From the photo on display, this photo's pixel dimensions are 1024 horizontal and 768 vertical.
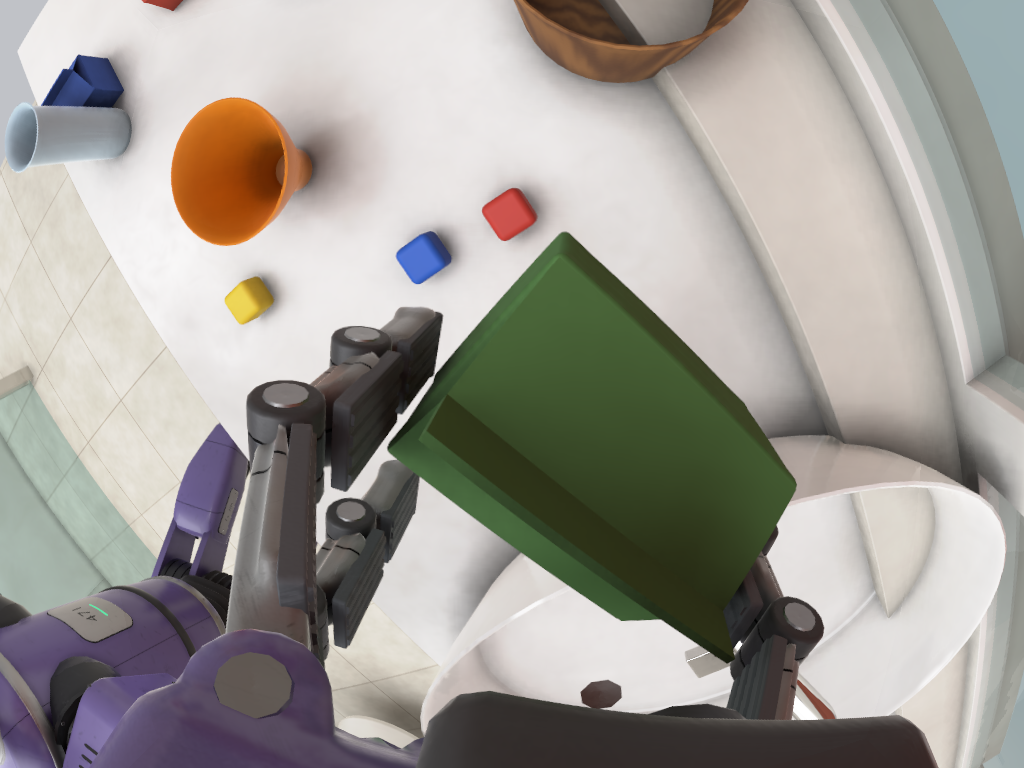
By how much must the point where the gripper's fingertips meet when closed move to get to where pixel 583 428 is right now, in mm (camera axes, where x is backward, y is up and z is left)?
(56, 20, 0)

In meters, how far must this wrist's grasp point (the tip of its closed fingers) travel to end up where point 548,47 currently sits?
0.32

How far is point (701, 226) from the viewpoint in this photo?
406 millimetres

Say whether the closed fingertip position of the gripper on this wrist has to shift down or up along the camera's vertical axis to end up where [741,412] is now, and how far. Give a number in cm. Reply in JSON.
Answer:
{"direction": "up", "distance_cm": 2.1}

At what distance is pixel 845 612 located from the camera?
53.5 centimetres

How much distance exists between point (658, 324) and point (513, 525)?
0.06 metres

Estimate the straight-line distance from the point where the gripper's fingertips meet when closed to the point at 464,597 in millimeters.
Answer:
493

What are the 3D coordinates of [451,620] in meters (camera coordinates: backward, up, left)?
(-0.603, -0.293, 0.075)

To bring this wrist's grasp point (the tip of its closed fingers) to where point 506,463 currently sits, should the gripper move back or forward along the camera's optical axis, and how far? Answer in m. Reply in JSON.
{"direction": "back", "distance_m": 0.065}

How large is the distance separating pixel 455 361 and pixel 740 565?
0.08 metres

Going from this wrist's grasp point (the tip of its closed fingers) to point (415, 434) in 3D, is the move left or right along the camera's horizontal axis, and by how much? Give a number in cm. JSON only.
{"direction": "left", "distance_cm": 3.2}

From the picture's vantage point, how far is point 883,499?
42.5 cm

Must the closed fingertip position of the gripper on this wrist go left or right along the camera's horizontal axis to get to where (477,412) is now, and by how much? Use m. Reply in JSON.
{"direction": "left", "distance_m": 0.019}

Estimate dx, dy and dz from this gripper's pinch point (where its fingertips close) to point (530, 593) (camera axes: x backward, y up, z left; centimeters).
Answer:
(-24.9, -14.1, -0.2)

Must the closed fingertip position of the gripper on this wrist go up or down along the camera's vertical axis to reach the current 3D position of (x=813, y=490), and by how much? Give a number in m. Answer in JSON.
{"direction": "down", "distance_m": 0.048}

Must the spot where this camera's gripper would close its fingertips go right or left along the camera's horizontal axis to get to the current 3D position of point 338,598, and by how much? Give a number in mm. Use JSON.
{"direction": "left", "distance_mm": 54}

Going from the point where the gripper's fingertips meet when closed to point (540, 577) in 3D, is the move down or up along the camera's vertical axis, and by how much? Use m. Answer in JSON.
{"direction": "down", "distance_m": 0.132}

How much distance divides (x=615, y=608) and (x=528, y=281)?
0.08 meters

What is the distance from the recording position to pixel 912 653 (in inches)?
16.95

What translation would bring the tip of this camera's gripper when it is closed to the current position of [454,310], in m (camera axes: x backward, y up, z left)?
(-0.306, 0.093, 0.063)
